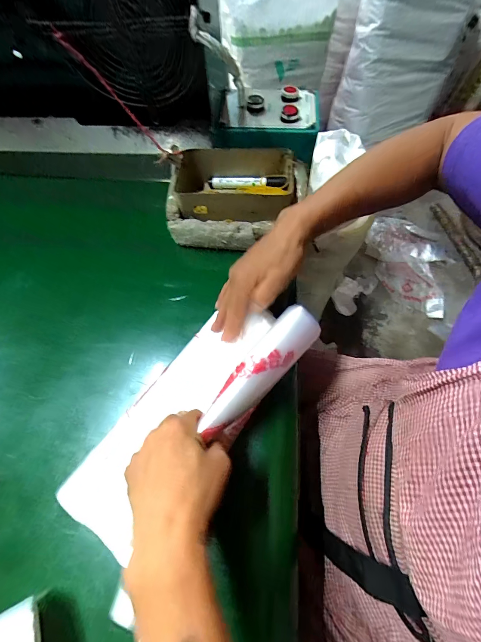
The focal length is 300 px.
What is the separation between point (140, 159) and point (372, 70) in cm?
106.9

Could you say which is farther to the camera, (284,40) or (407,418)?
(284,40)

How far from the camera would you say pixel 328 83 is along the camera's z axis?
1274 millimetres

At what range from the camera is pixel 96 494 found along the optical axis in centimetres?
29.1

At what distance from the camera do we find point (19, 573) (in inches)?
11.62

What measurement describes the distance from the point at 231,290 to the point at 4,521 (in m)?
0.340

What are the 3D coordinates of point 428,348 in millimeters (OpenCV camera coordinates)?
(683, 101, 1066)

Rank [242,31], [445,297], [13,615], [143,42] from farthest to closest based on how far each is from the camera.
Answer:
[445,297] > [242,31] > [143,42] > [13,615]

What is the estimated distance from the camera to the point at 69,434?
352 millimetres

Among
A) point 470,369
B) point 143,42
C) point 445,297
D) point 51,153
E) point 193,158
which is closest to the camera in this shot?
point 470,369

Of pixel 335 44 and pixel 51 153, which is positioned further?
pixel 335 44

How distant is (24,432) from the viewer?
358 millimetres

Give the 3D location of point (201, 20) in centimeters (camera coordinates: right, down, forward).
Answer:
(-4.3, -33.5, 32.9)

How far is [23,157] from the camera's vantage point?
0.520 m

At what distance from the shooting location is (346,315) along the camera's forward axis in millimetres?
1143

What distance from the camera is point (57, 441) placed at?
349 mm

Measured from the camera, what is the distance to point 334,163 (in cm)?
80.4

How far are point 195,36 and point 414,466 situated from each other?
49.7 centimetres

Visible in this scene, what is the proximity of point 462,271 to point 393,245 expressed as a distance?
28.5cm

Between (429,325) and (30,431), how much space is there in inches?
47.86

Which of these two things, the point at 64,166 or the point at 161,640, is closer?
the point at 161,640

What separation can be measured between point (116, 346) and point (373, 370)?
15.19 inches

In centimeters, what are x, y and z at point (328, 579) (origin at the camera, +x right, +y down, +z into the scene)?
(11.3, 33.2, 38.3)
